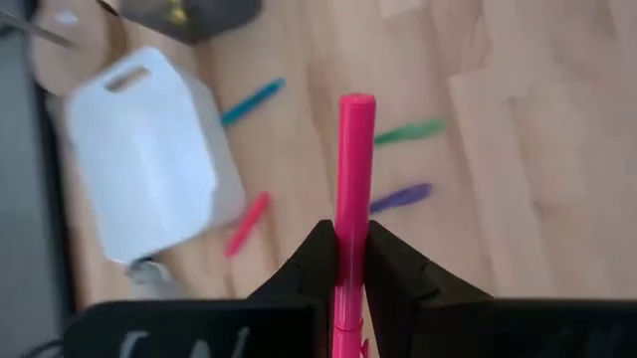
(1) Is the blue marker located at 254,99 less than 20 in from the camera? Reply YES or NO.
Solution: YES
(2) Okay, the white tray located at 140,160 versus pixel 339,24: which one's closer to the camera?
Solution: pixel 339,24
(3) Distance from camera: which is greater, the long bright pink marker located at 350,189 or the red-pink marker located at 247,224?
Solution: red-pink marker
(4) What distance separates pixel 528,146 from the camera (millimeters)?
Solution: 295
